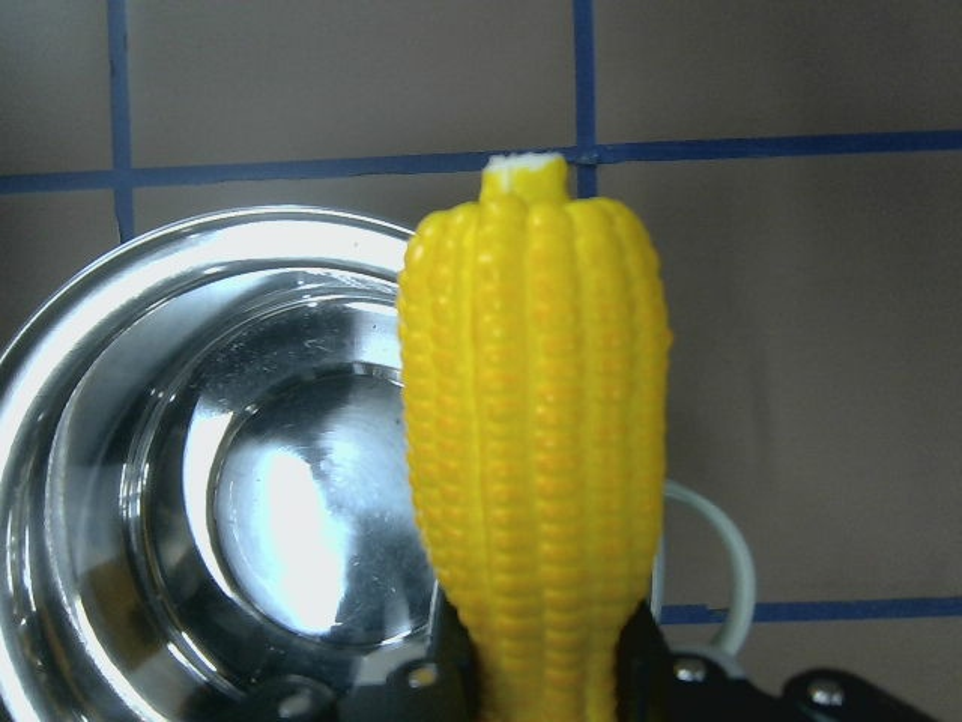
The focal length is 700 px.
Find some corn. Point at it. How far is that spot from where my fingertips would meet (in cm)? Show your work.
Where the fingertips would meet: pixel (535, 615), depth ≈ 16.0 cm
Corn: pixel (535, 337), depth ≈ 11.6 cm
Forward = object depth − fingertip depth = 11.6 − 16.0 = -4.4 cm
Right of the fingertips ≈ -0.3 cm
Down from the fingertips ≈ -6.2 cm
Distance = √(forward² + right² + down²) = √((-4.4)² + (-0.3)² + (-6.2)²) = 7.6 cm
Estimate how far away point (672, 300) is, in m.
0.359
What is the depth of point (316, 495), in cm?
34.0
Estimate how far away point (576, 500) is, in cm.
11.9
